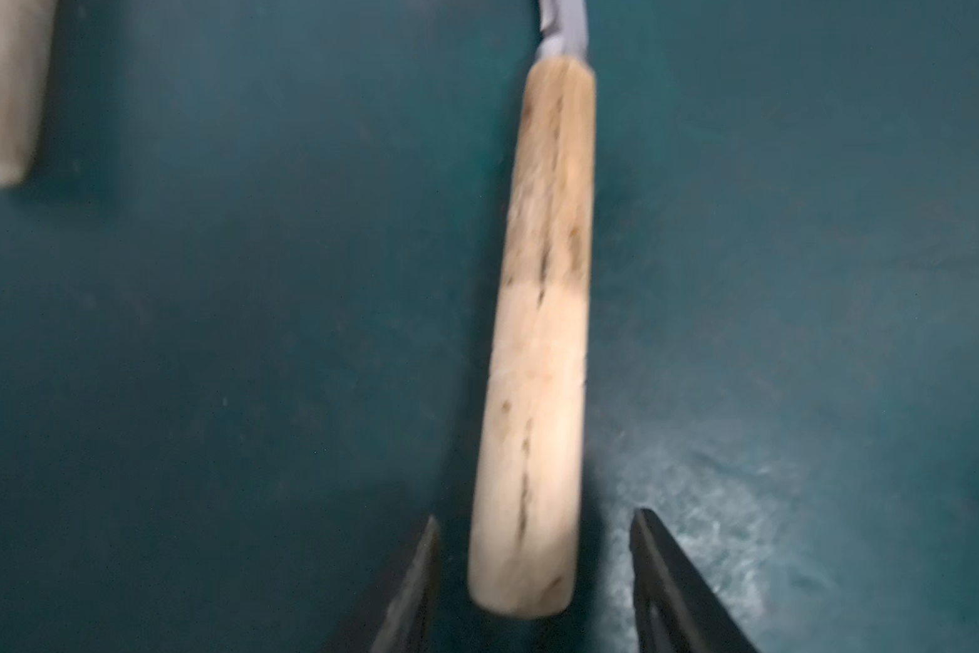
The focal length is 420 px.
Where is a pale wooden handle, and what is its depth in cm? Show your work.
Location: (530, 457)
Edges: (519, 617), (556, 57)
Span in the image = √((556 − 519)² + (617 − 57)²) = 561 px
Physical span ≈ 12.4 cm
Depth = focal length × physical span / span in the image = 420 × 12.4 / 561 = 9.3 cm
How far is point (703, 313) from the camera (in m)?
0.122
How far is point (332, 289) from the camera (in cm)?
11.3
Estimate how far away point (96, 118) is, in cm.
11.7
